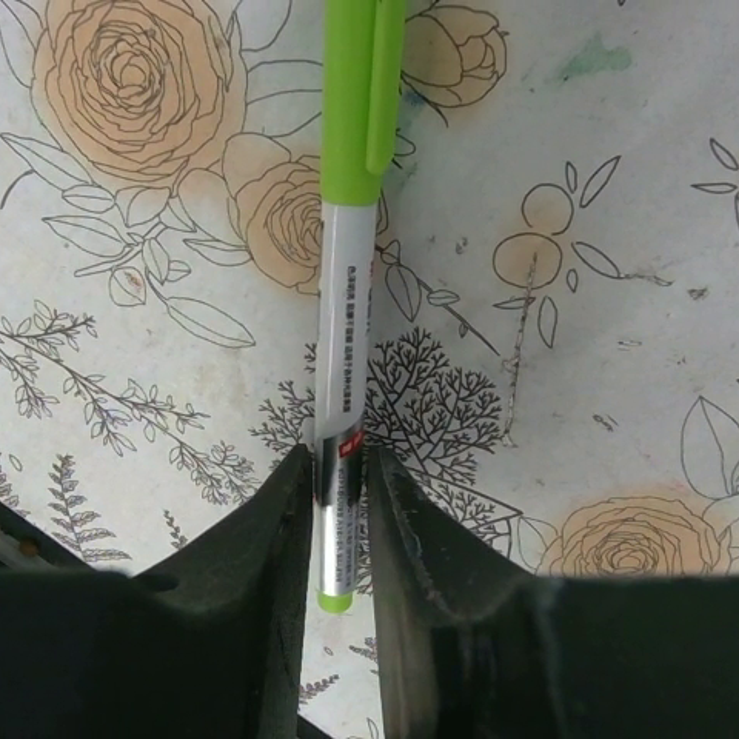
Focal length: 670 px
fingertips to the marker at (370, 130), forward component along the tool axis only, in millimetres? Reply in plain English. Only counting the approach direction, the marker at (370, 130) is forward of the fingertip plane by 18 mm.
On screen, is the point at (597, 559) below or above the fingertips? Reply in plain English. The point at (597, 559) appears below the fingertips in the photo.
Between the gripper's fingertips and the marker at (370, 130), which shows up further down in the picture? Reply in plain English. The gripper's fingertips are further down in the picture.
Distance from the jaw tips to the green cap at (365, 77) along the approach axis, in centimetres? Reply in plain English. For the fingertips to be even with the green cap at (365, 77), the arm must advance 2.1 cm.
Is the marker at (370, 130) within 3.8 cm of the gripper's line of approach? No
